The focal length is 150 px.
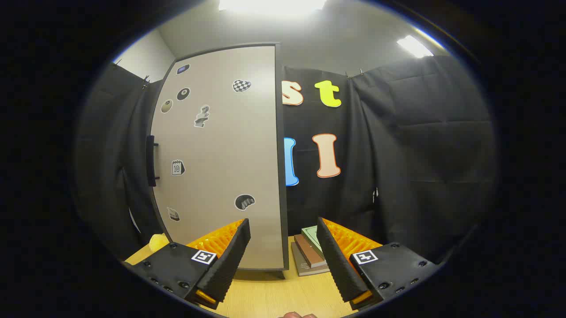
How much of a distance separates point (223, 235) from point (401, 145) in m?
0.886

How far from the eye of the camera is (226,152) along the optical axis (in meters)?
0.286

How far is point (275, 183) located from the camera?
30.1 cm

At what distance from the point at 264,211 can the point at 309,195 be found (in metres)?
0.561

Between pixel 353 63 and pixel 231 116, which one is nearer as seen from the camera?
pixel 231 116

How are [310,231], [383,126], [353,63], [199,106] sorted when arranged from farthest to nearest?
1. [353,63]
2. [383,126]
3. [310,231]
4. [199,106]

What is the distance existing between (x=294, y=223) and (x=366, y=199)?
46.5 cm

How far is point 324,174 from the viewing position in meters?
0.835

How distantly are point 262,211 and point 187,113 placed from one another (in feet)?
1.085

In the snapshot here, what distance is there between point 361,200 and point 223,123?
0.862 m

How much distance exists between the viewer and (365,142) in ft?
2.571

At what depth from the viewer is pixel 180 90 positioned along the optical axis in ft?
0.862

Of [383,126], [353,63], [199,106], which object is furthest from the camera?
[353,63]

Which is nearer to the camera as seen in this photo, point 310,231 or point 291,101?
point 310,231

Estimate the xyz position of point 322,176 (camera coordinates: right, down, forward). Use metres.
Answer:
(0.238, 0.103, 0.834)

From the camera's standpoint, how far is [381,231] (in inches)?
23.31

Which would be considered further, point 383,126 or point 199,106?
point 383,126

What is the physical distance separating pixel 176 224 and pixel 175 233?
0.045 metres

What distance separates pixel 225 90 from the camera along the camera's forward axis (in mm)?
281

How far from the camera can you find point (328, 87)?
33.78 inches

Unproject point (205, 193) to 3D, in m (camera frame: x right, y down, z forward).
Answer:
(-0.180, 0.083, 0.282)

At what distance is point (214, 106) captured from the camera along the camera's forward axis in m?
0.280

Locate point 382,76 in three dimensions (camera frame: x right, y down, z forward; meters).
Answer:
(0.703, -0.693, 0.628)
